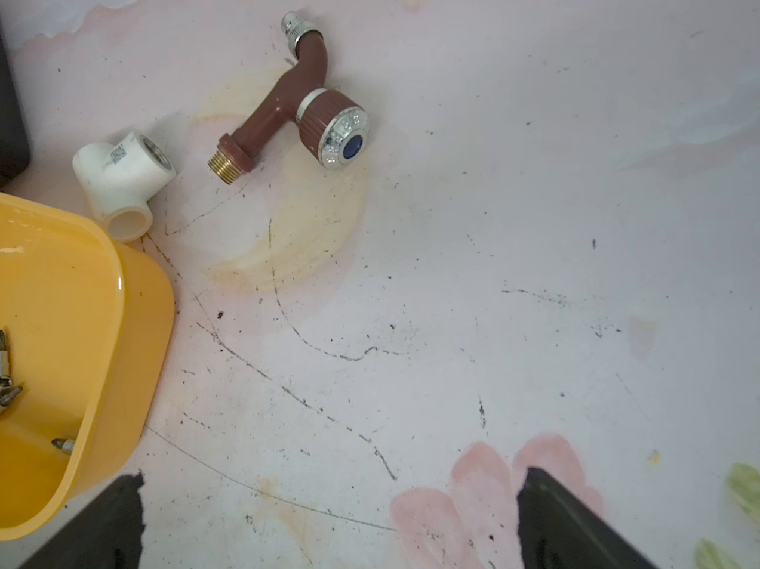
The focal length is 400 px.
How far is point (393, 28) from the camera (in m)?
0.267
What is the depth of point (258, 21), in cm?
29.7
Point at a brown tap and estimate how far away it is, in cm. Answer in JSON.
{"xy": [329, 117], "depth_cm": 22.6}
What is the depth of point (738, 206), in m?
0.201
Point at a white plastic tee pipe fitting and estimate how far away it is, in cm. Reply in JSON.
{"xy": [122, 174], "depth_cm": 26.2}
